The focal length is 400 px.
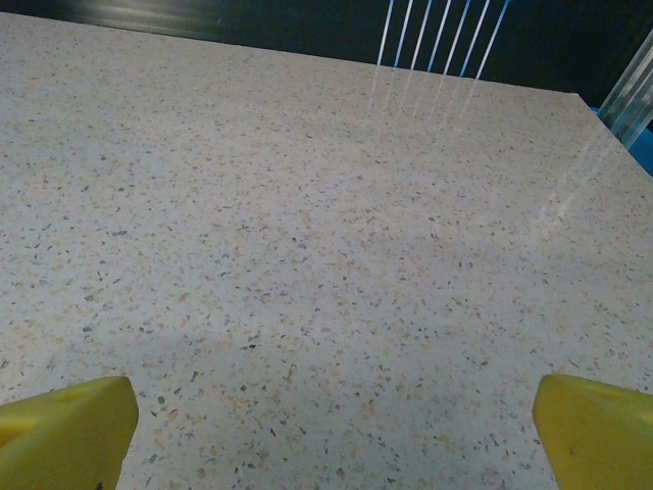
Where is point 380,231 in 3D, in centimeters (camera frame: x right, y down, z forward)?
(3.3, -1.1, 25.0)

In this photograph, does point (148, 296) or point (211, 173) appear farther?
point (211, 173)

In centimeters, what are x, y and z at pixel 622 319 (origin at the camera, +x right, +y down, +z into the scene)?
(16.9, 4.0, 22.6)

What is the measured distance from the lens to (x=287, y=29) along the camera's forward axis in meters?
0.408

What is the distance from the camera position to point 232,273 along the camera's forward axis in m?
0.212

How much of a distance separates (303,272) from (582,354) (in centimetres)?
15.2

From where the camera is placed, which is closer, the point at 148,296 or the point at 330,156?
the point at 148,296

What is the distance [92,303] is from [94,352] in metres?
0.027

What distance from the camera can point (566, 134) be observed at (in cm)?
37.8

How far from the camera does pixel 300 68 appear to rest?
1.298ft

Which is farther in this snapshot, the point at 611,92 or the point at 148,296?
the point at 611,92

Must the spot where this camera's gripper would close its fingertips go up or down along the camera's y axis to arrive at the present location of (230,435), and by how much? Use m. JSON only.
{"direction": "down", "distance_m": 0.039}

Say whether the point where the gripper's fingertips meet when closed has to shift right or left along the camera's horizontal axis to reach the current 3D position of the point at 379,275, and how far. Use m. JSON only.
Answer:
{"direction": "right", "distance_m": 0.027}

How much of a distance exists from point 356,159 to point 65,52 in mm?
286

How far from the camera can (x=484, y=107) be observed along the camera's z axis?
0.392 meters

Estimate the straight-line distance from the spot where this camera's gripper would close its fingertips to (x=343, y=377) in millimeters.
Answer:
91

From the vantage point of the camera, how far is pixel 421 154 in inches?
12.47

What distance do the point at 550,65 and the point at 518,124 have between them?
111mm

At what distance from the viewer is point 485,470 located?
16.1cm

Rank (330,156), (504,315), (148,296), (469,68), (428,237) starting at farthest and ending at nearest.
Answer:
(469,68), (330,156), (428,237), (504,315), (148,296)

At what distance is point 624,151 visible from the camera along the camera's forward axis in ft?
1.211

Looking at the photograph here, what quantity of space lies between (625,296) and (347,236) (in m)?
0.172

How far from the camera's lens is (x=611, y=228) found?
0.284 meters

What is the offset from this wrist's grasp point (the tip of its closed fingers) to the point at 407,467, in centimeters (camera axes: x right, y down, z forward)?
(3.0, 5.2, 6.5)

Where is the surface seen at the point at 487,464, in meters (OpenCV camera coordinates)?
(0.065, 0.088, 0.162)

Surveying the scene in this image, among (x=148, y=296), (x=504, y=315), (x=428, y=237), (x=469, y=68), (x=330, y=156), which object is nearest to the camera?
(x=148, y=296)
